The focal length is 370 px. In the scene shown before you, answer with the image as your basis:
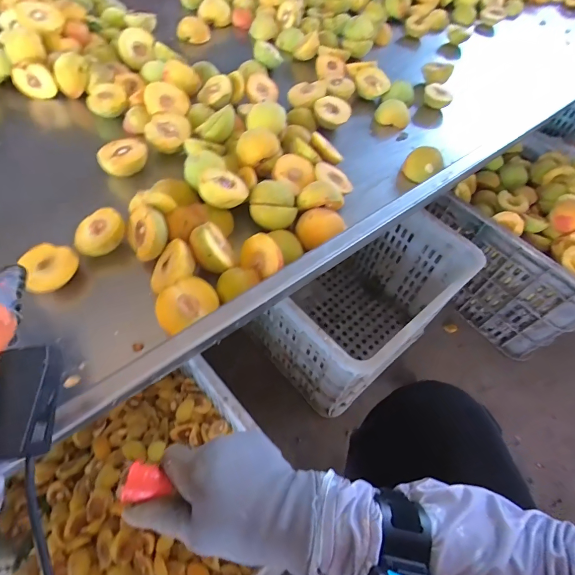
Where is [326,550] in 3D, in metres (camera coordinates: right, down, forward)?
(0.026, 0.174, 0.241)

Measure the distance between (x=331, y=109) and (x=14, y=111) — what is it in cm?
55.9

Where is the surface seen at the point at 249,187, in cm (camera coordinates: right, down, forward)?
(-5.0, -13.0, 47.7)

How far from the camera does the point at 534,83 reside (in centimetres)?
86.2

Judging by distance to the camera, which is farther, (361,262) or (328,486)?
(361,262)

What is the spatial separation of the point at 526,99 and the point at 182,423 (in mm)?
1041

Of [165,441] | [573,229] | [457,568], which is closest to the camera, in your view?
[457,568]

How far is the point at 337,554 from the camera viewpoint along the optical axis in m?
0.24

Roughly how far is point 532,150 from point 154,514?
0.97 m

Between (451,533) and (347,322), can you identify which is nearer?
(451,533)

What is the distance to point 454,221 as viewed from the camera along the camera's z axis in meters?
0.77

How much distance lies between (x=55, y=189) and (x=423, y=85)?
2.103 ft

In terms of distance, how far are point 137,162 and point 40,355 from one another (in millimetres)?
349

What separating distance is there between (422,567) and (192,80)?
27.32 inches

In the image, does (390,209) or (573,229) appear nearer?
(390,209)

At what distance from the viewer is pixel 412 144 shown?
0.61 meters

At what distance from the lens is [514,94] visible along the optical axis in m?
0.92

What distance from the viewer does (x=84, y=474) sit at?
556mm

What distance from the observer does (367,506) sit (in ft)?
0.85

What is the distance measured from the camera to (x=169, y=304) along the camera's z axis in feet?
1.25

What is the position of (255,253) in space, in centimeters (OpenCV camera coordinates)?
(-3.7, -3.9, 42.4)

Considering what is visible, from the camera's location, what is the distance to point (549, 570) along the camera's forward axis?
0.24 m

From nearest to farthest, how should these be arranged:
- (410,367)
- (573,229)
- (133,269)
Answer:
(133,269) < (573,229) < (410,367)
